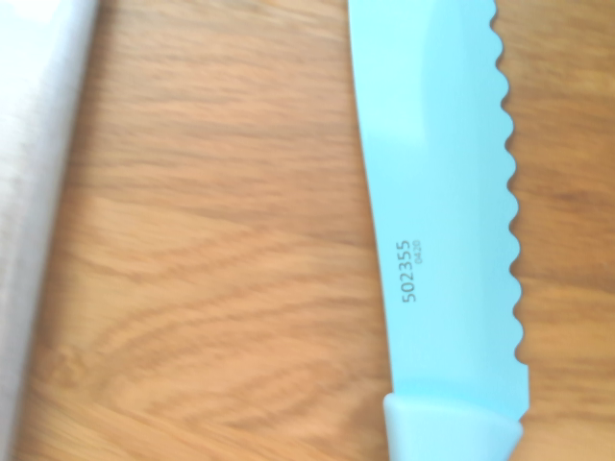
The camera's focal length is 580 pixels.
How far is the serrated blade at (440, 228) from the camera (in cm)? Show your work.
Real size ≈ 3.4 cm
Opposite edges: (376, 235), (510, 222)
Apparent size = sqrt((510 - 376)^2 + (235 - 222)^2) = 135 px
Depth = focal length * real size / apparent size = 580 * 3.4 / 135 = 14.6 cm
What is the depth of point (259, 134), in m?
0.15
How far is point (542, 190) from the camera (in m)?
0.15
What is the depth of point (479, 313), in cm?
14.6
